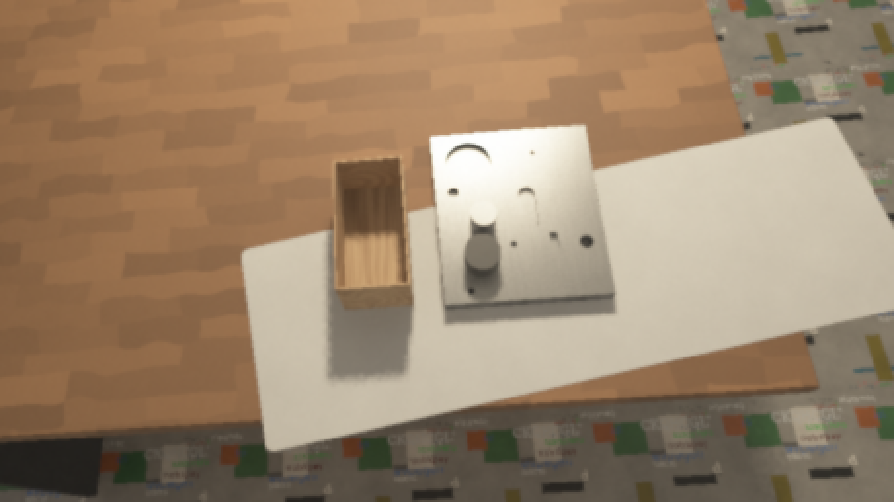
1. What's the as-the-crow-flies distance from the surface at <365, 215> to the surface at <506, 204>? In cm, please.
16
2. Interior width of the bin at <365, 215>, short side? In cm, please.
7
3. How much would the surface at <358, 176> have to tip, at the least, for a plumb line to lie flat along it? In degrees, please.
0
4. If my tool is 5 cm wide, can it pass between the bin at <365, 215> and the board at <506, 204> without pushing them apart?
no
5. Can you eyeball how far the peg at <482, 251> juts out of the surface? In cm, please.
3
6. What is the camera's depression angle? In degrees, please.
69
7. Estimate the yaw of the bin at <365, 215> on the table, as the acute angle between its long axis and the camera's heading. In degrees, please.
2
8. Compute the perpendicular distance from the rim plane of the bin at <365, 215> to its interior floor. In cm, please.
7
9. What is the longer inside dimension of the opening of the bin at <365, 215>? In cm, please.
14
